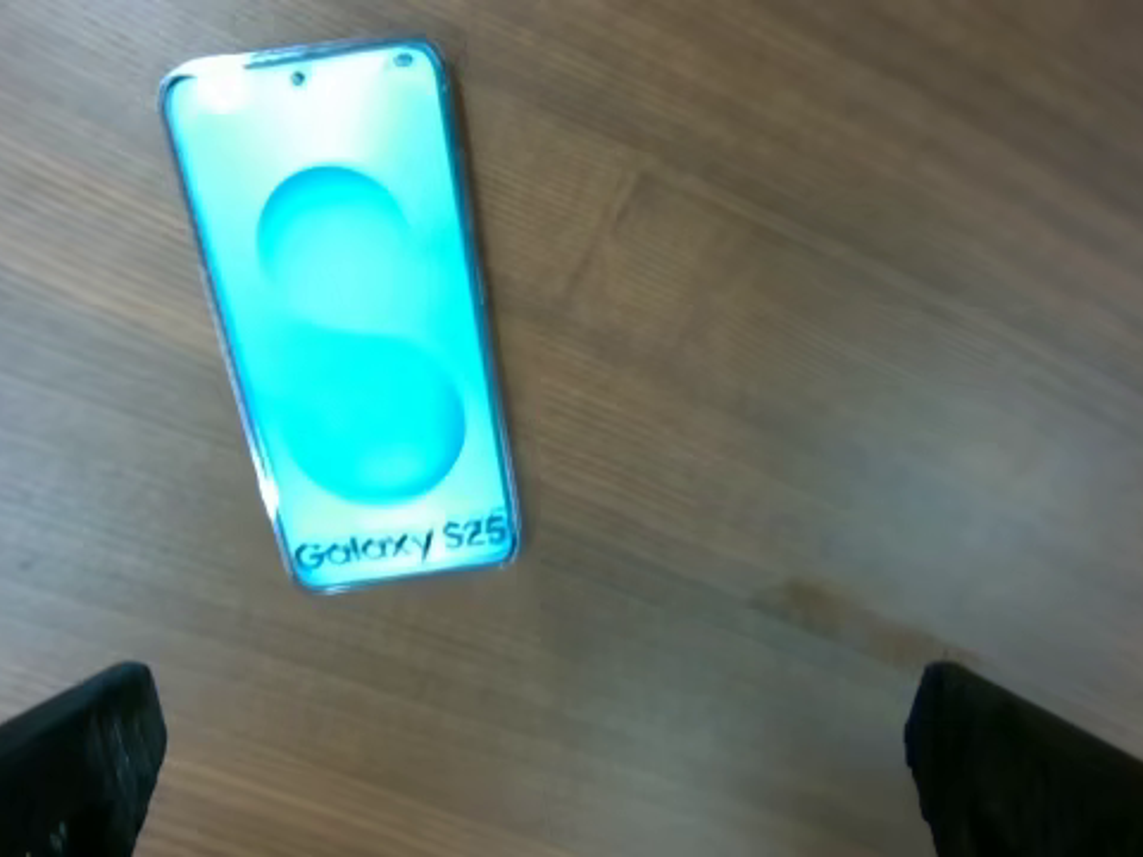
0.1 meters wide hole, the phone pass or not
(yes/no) yes
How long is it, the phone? ~0.146 meters
